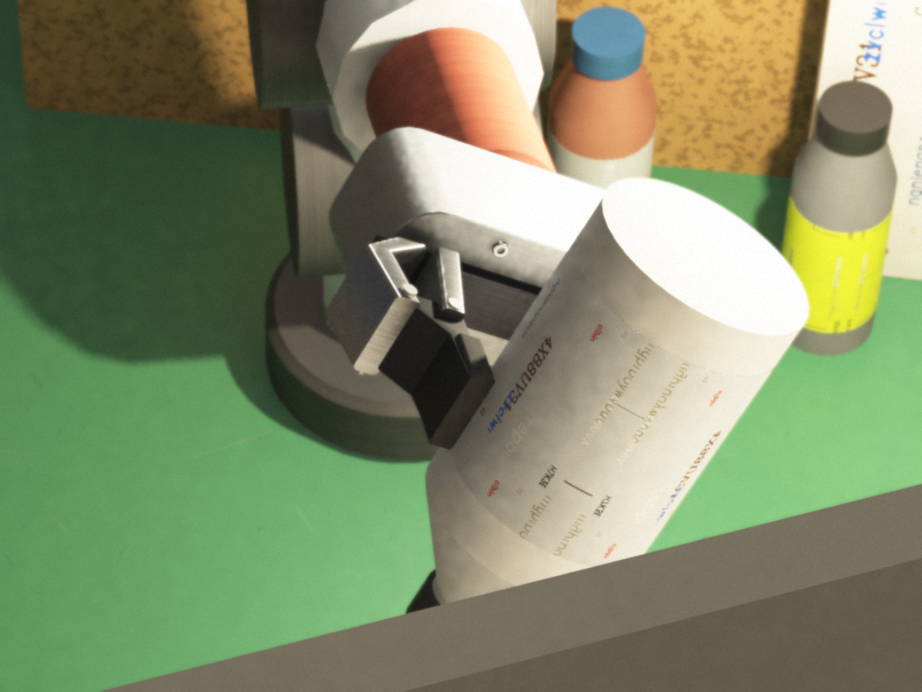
farther from camera: the bottle at column 610, row 393 than point column 326, row 299? Reply YES or NO.
NO.
Between point column 913, row 424 and point column 477, row 267, what's closest to the camera?
point column 477, row 267
How far away from the viewer does point column 225, row 82 sit (m)? Leave out the unit.
1.64
Depth reading at point column 821, row 321 (m)? Leave out the unit.
1.57
